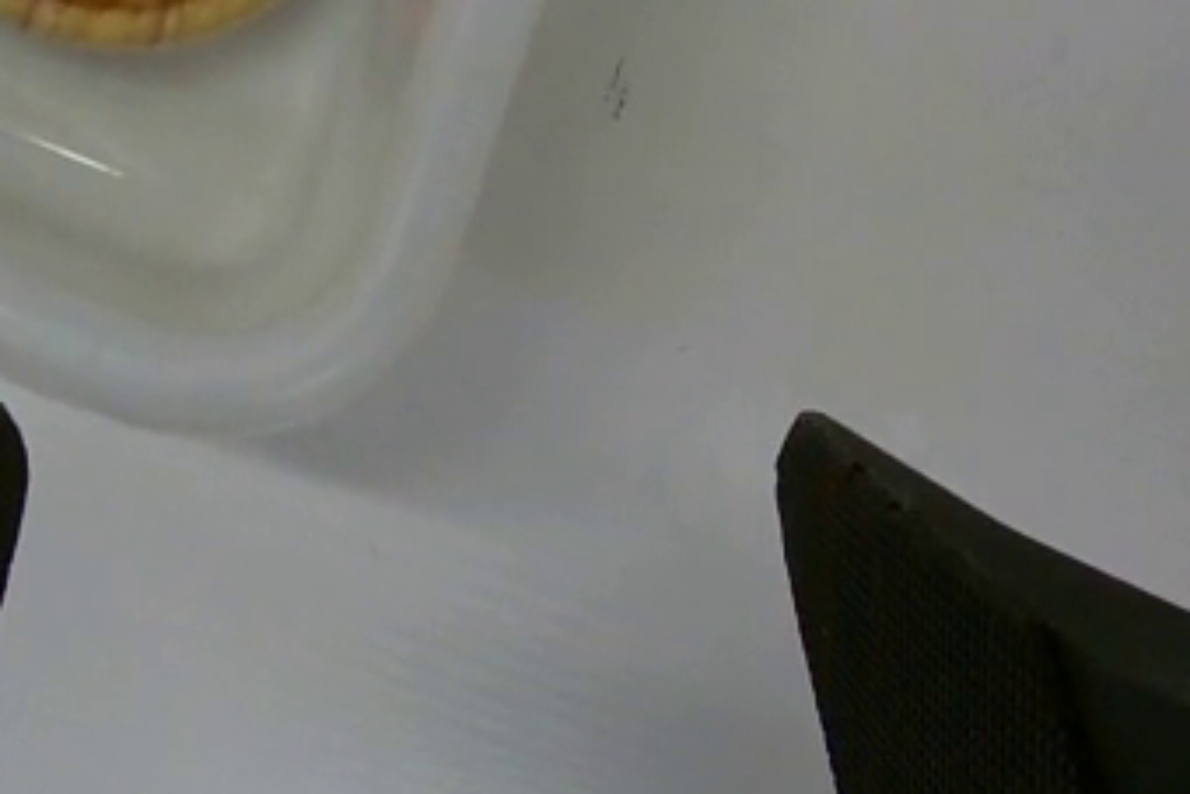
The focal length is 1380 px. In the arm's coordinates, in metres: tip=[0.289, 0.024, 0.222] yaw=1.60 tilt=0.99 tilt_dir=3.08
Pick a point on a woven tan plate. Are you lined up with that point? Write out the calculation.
Woven tan plate: pixel (141, 1)
Spot straight below the gripper: (323, 424)
Error right in the picture ≈ -0.047 m
Error up in the picture ≈ 0.101 m
Picture right, in the arm's axes = (cos(yaw), sin(yaw)) = (cos(1.60), sin(1.60)) = (-0.029, 1.000)
Picture up, in the arm's axes = (-sin(yaw), cos(yaw)) = (-1.000, -0.029)
Move = error right · picture right + error up · picture up = -0.047 · (-0.029, 1.000) + 0.101 · (-1.000, -0.029) = (-0.100, -0.050) m
New position = tip + move = (0.289, 0.024) + (-0.100, -0.050) = (0.189, -0.026) m
Length of the move = √((-0.100)² + (-0.050)²) = 0.112 m
Lined up (within 0.02 m)? 0.112 ≥ 0.02, so no
